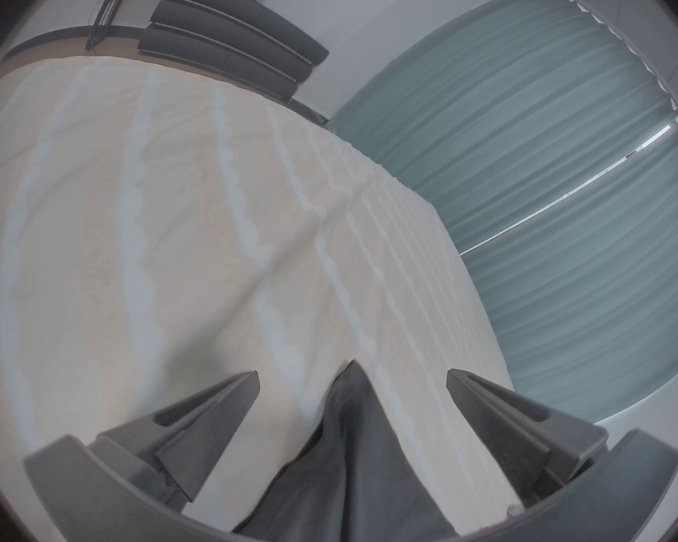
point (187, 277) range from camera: 3.9in
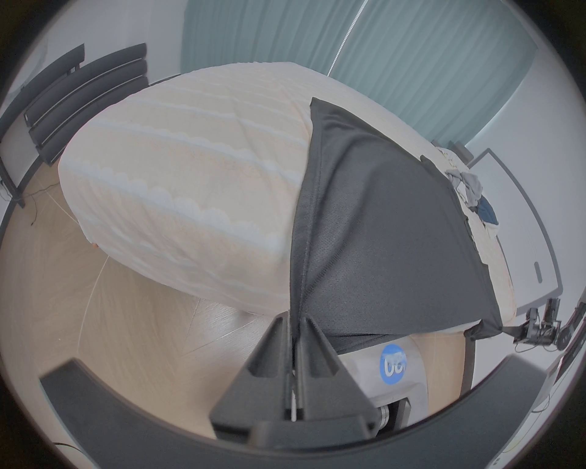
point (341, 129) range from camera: 10.3in
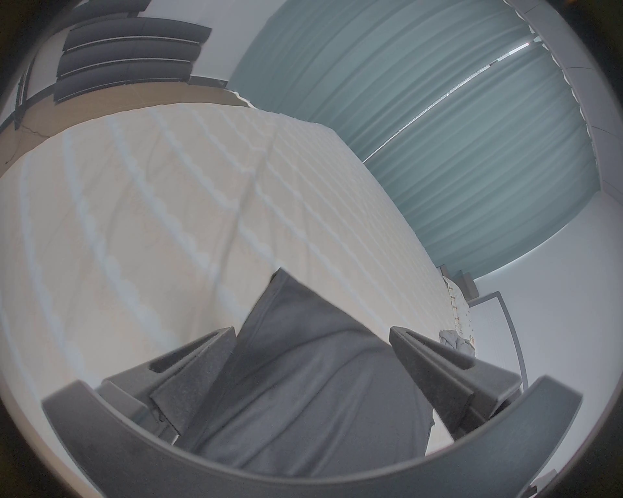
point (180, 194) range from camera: 6.6in
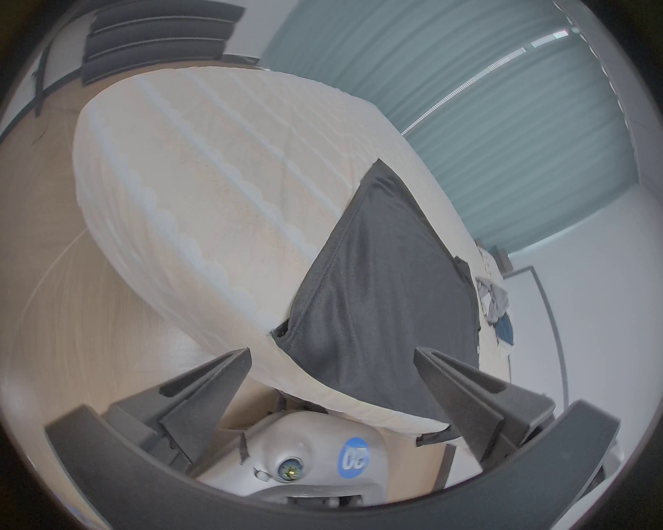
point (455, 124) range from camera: 39.9in
